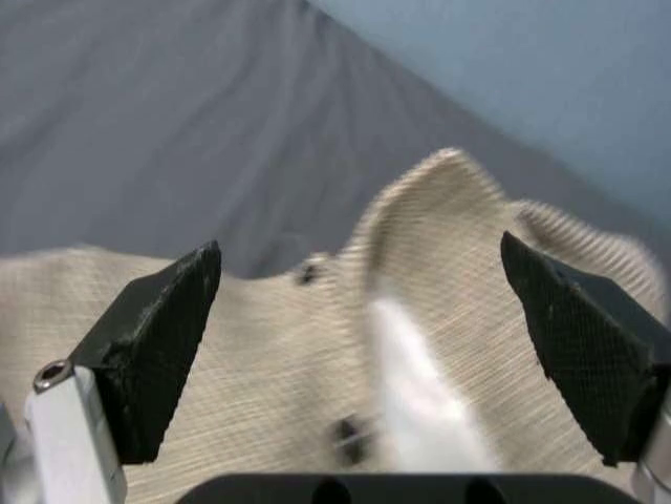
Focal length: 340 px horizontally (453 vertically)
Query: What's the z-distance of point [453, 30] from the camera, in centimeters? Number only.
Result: 46.7
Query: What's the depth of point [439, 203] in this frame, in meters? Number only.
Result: 0.237
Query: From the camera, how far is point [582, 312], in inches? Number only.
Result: 3.3
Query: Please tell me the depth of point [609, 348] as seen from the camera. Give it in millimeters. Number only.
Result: 76
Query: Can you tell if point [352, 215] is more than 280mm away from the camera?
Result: yes
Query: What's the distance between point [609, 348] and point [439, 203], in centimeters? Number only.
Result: 16.8
